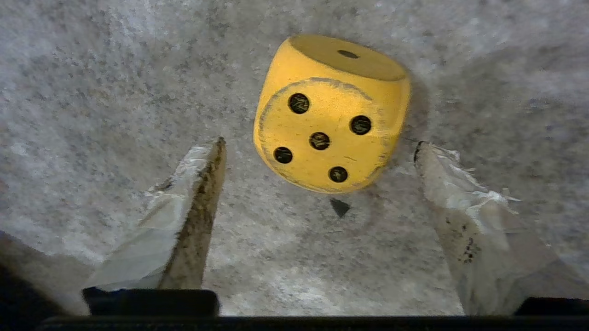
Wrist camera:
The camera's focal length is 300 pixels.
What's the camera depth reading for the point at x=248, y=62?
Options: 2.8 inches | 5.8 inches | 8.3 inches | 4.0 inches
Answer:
5.8 inches
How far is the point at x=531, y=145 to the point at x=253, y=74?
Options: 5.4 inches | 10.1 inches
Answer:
5.4 inches
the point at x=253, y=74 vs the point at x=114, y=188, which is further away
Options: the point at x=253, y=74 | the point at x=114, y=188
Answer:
the point at x=114, y=188
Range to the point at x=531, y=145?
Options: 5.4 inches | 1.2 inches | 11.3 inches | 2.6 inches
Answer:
5.4 inches
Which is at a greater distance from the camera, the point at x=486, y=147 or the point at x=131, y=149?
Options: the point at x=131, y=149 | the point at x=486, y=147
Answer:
the point at x=131, y=149
